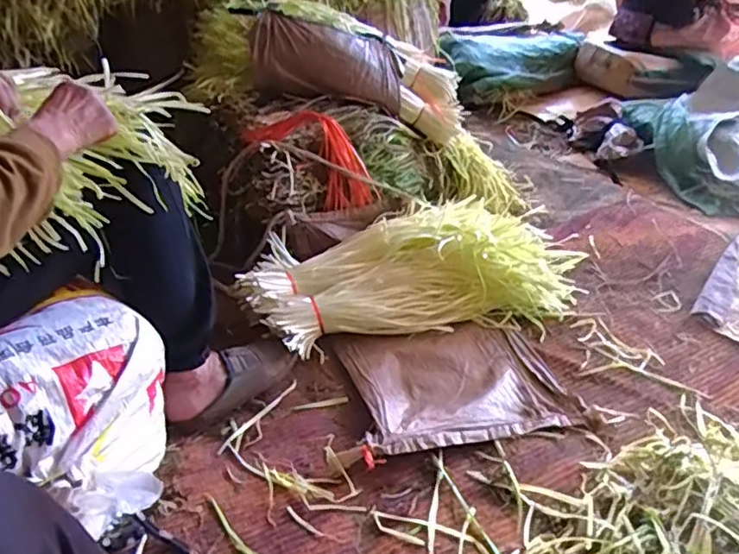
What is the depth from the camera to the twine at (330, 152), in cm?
124.8
